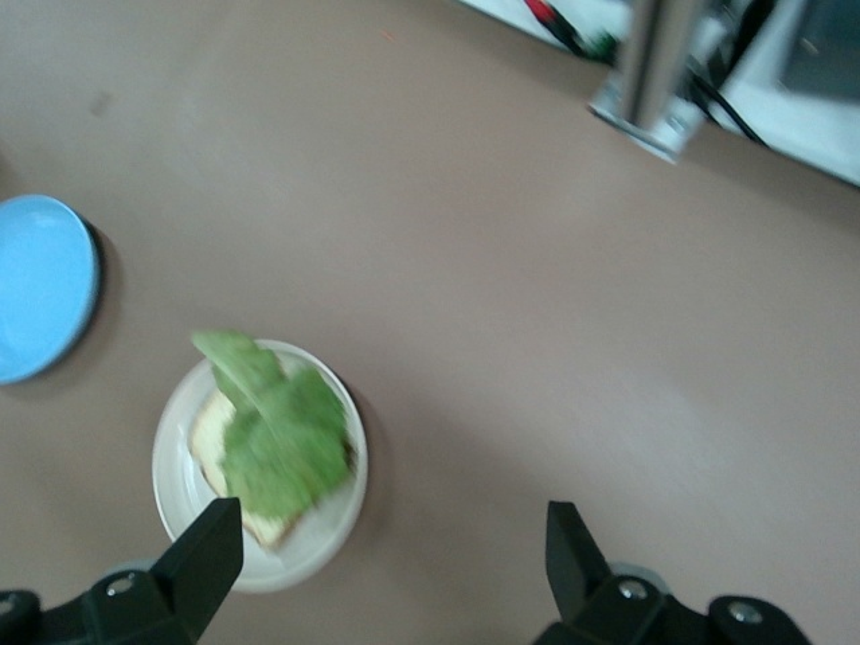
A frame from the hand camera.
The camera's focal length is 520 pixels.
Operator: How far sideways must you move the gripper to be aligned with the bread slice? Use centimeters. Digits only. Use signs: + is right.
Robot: -17.6
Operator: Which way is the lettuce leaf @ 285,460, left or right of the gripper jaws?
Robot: left
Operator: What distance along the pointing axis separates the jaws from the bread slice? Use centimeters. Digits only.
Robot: 28.9
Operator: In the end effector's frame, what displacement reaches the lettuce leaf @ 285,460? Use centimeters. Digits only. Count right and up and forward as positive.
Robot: [-9.9, -6.9, 22.4]
